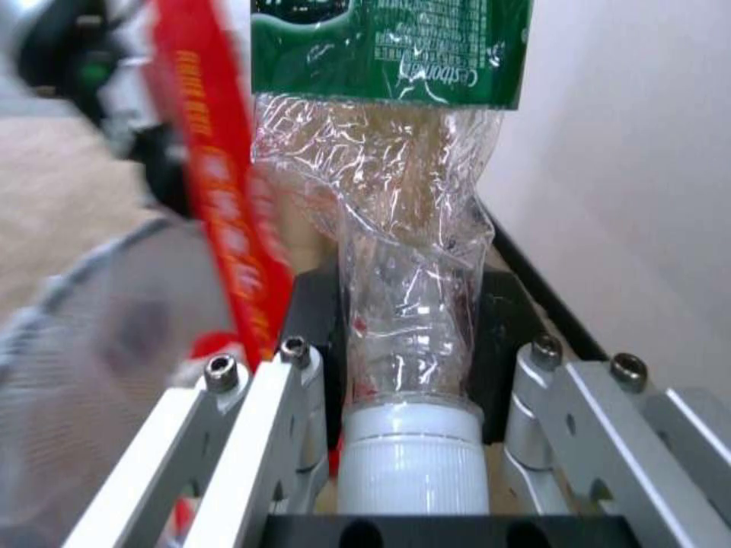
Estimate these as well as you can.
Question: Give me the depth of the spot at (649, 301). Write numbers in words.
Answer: Seventy-nine centimetres

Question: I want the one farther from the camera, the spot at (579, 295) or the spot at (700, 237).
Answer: The spot at (579, 295)

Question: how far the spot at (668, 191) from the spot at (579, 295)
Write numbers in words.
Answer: Twenty-seven centimetres

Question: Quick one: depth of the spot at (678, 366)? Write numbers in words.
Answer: Seventy-six centimetres

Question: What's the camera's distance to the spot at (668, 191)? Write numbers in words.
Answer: Seventy-four centimetres

